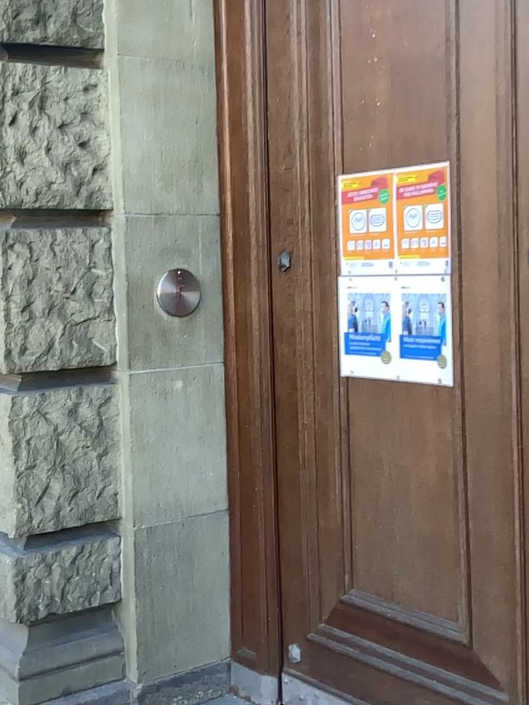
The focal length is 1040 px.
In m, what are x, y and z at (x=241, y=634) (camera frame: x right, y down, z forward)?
(-0.08, 0.97, 3.63)

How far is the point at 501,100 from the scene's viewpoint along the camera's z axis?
8.66ft

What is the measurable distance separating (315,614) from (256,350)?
0.86 m

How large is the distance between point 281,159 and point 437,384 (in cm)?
92

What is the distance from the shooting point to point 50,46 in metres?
3.13

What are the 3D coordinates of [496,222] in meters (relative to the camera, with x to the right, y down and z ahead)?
(0.60, -0.33, 2.69)

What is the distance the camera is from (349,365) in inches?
124

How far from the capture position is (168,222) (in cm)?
338

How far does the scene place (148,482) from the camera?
11.2 ft

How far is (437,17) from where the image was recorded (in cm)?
277

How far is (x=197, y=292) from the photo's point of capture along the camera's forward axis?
3436 mm

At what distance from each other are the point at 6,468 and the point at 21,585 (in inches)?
14.9

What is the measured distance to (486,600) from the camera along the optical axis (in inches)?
111

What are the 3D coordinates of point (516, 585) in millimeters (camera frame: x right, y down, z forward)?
(647, 599, 2749)

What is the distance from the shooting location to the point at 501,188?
105 inches

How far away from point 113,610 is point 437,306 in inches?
57.8

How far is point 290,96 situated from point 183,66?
390 mm
